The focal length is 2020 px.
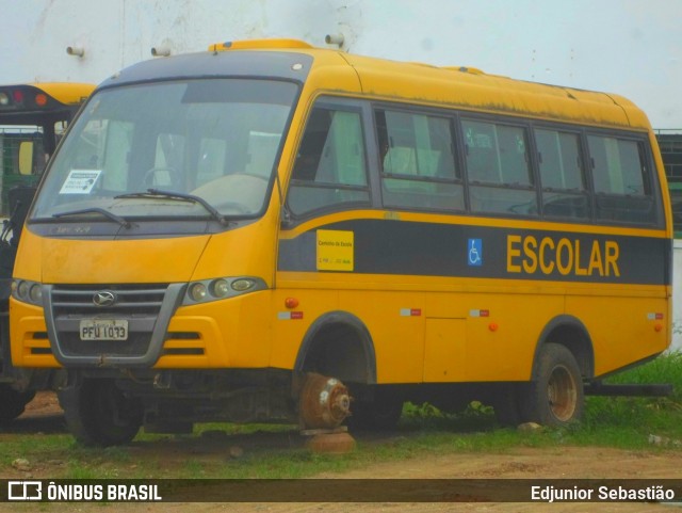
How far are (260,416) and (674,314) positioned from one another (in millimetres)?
11191

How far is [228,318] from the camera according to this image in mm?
13328

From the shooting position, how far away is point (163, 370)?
13.6m

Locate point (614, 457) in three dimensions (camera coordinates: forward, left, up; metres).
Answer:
(15.48, -2.10, -1.54)

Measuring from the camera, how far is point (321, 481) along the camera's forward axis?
12953 mm

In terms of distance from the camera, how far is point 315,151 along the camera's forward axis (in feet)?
47.4

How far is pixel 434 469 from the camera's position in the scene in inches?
554

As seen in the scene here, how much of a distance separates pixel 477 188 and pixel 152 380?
399 centimetres

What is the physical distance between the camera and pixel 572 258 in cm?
1801

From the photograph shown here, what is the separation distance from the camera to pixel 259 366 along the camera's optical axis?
533 inches

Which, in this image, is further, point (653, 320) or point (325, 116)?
point (653, 320)

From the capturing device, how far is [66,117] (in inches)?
729

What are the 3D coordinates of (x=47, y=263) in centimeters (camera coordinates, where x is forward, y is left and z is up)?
(1430, 208, -5)

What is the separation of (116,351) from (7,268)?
402cm

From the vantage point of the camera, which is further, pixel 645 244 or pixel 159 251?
pixel 645 244

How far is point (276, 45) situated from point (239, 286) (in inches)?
114

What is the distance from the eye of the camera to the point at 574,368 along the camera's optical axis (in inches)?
714

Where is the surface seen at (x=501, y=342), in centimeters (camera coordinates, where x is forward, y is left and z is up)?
(1689, -134, -72)

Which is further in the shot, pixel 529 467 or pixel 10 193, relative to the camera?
pixel 10 193

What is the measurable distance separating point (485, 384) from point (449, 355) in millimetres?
1734

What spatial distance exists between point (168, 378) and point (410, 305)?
2.53m
